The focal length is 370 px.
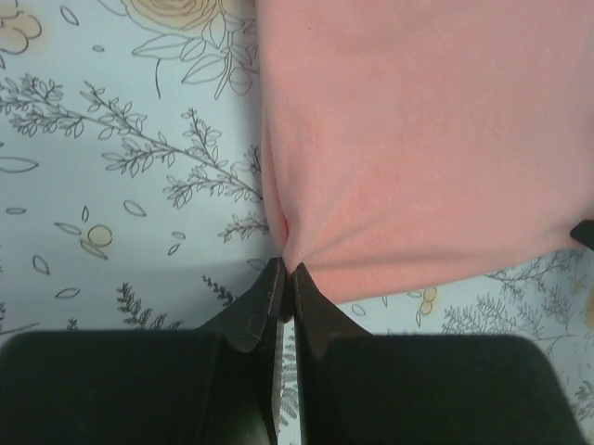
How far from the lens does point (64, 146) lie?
113mm

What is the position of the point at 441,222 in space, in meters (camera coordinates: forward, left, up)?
(0.187, -0.078, 0.002)

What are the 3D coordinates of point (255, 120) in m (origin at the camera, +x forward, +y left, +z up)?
(0.140, 0.013, 0.041)

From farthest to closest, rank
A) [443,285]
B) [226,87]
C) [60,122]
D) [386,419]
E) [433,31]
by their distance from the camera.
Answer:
[443,285], [433,31], [226,87], [60,122], [386,419]

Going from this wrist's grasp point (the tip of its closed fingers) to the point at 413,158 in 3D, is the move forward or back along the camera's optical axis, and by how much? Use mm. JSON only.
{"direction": "forward", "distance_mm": 27}

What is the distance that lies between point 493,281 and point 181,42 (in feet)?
0.698

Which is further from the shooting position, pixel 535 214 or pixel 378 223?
pixel 535 214

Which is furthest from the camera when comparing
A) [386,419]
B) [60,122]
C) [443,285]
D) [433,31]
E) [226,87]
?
[443,285]

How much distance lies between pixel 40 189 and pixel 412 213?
0.153 m

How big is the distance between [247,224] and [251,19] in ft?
0.252

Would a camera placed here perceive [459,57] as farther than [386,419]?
Yes

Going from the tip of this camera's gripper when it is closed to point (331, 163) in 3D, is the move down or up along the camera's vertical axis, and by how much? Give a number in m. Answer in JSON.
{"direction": "up", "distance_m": 0.044}

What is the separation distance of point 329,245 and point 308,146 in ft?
0.140

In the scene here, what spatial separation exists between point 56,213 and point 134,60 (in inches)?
2.20

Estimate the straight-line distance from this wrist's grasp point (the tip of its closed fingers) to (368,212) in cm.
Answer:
4.7

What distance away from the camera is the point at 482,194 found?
201 mm

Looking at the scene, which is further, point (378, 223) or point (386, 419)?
point (378, 223)

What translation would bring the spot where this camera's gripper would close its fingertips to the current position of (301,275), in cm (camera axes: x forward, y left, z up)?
(-2.7, -0.5, 0.1)

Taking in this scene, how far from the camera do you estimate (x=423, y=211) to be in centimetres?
18.2

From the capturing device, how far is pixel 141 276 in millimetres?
129

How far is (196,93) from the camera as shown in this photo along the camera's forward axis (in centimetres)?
12.9

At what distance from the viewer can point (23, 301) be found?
0.374 feet

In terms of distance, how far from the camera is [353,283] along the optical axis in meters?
0.168

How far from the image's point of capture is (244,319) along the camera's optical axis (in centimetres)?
8.5

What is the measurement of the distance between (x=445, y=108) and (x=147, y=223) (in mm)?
150

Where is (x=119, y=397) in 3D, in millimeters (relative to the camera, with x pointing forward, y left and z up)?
(30, 14, -14)

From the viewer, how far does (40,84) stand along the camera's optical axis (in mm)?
109
